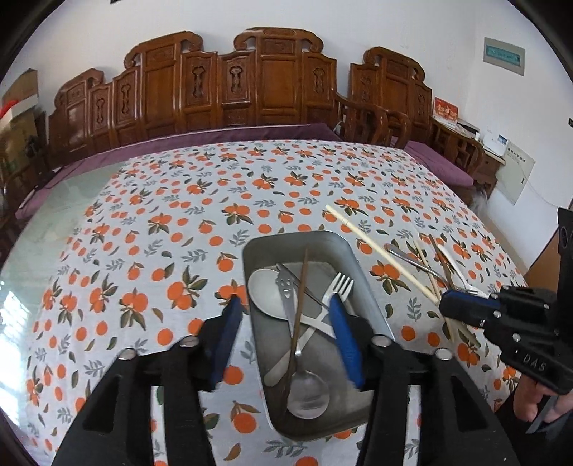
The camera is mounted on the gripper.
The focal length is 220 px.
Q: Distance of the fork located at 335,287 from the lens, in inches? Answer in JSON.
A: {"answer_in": 9.8}
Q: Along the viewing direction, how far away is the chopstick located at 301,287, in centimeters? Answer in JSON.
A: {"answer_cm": 26.0}
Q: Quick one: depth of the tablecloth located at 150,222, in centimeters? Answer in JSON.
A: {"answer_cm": 33.5}
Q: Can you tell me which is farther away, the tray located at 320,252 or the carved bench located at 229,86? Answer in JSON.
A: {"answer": "carved bench"}
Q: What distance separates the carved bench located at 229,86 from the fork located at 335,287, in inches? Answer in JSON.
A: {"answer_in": 49.1}
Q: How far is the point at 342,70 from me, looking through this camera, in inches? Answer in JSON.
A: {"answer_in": 41.0}
